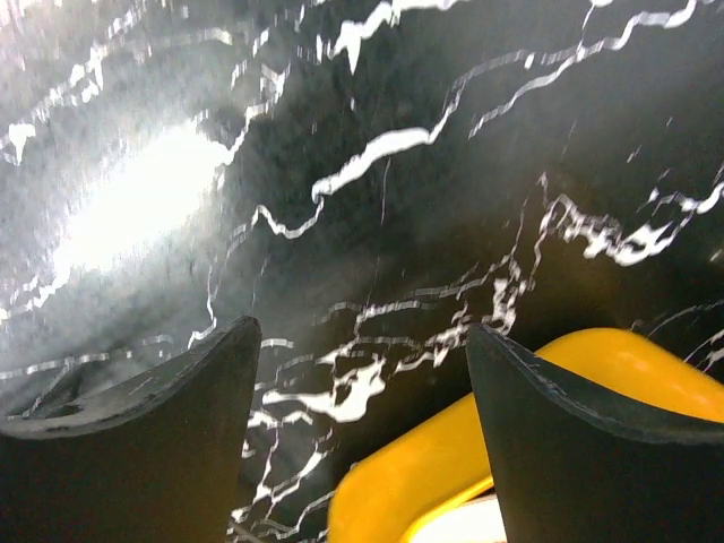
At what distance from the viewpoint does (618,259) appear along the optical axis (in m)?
0.199

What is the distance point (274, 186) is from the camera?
16.5 cm

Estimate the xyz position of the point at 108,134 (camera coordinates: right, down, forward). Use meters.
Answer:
(-0.088, -0.049, 0.150)

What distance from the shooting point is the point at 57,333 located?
0.178m

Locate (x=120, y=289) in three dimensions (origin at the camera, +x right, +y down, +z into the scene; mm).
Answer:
(-97, 5, 174)

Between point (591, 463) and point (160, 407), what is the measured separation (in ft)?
0.240

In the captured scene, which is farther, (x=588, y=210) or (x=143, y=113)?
(x=588, y=210)

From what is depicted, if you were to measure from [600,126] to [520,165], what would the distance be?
1.34 inches

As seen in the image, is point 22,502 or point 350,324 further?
point 350,324

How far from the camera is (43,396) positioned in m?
0.189

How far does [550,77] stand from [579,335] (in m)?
0.110

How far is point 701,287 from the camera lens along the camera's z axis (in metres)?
0.212

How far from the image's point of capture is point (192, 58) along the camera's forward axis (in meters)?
0.144

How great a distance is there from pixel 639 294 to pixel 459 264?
0.305ft

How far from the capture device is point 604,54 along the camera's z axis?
161 millimetres

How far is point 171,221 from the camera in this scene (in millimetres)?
165

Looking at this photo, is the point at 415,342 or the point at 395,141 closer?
the point at 395,141
